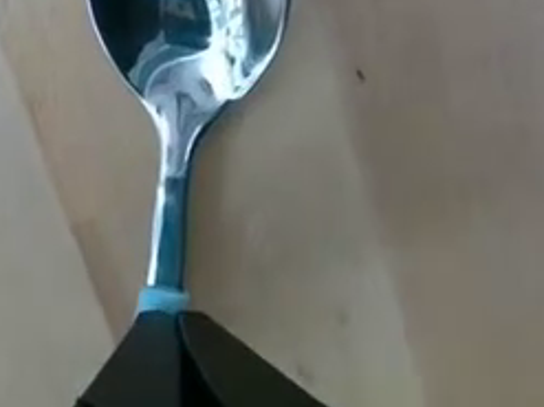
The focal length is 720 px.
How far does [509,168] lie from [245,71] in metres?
0.045

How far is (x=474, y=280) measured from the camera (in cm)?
12.6

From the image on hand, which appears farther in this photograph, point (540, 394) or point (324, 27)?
point (540, 394)

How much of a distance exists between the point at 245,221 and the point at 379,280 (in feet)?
0.080

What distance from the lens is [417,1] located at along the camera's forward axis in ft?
0.374

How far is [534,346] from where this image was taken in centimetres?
13.1

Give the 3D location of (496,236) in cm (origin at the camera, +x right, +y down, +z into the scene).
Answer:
(3.5, 0.5, 12.5)

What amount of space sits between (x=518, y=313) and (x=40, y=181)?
0.081 metres

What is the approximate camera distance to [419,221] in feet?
0.400

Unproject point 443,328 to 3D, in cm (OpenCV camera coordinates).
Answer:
(2.7, 2.1, 12.7)

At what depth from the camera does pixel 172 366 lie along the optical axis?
0.084 m

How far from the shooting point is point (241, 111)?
0.369 ft

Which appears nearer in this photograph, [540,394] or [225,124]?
[225,124]

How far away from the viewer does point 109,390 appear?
7.5cm

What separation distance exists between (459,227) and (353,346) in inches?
1.01

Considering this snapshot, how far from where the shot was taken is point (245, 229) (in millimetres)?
117

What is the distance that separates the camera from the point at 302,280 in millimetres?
120

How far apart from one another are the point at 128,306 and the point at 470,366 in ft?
0.191

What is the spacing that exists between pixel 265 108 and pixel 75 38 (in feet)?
0.102

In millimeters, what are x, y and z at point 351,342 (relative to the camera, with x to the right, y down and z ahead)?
(12, 23, 124)
